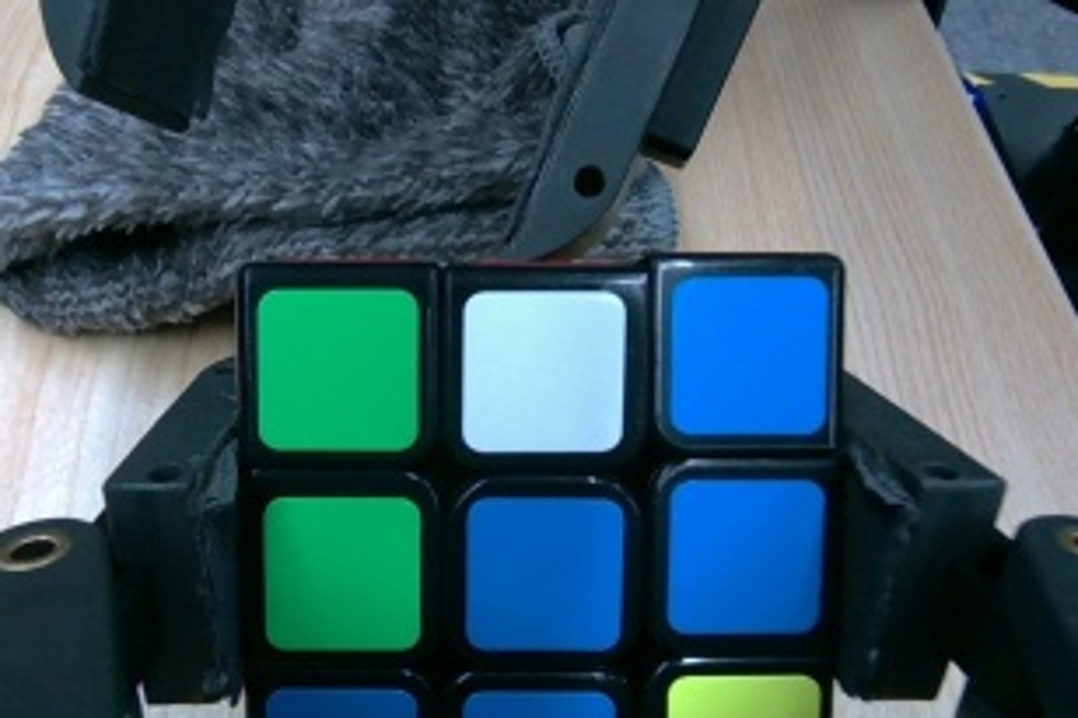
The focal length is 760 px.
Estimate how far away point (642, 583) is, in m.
0.064
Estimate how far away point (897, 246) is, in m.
0.176
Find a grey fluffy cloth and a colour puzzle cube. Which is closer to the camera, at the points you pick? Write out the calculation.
Grey fluffy cloth: at (372, 166), depth: about 14.0 cm
Colour puzzle cube: at (540, 432), depth: about 6.2 cm
Compare the depths: 6.2 < 14.0
Answer: colour puzzle cube
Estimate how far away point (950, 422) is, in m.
0.150
